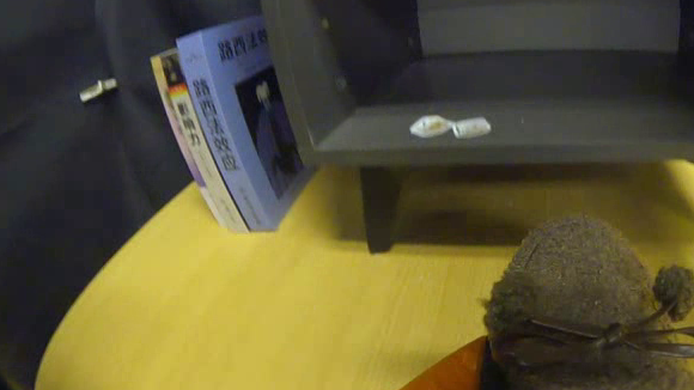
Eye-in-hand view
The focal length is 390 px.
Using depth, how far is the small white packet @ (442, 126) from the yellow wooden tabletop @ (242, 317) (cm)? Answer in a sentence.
The actual distance between the small white packet @ (442, 126) and the yellow wooden tabletop @ (242, 317) is close to 28.0 centimeters.
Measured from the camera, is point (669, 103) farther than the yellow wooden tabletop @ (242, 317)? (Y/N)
N
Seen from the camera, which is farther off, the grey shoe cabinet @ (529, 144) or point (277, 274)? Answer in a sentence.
Between the grey shoe cabinet @ (529, 144) and point (277, 274), the object deeper in the scene is point (277, 274).
